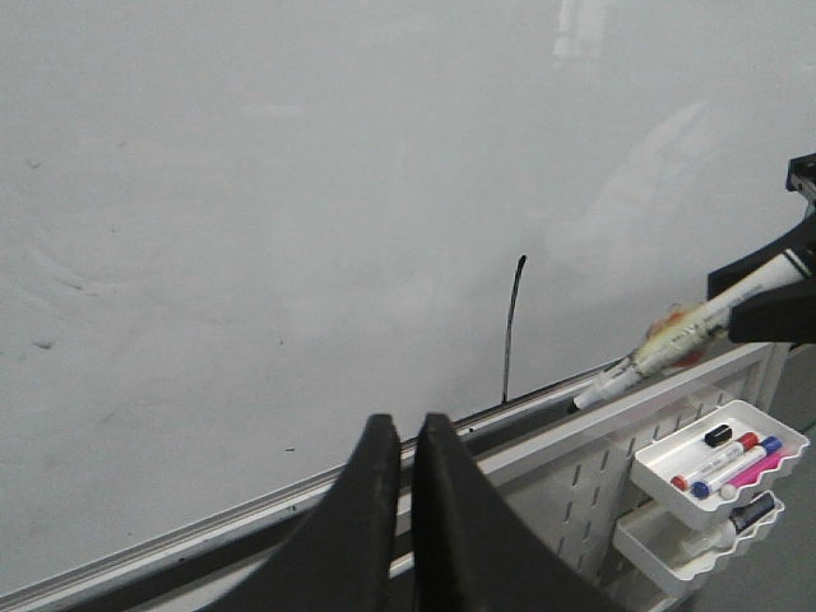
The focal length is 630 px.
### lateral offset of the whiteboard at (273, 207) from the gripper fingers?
Maybe 60 mm left.

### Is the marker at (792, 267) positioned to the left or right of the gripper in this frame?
Going by the photo, right.

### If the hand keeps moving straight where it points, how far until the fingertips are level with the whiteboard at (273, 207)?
The whiteboard at (273, 207) is 188 mm ahead.

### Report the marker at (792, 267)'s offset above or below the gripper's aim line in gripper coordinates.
It's 21 mm down in the gripper's frame.

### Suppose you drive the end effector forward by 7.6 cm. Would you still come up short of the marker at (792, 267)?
yes

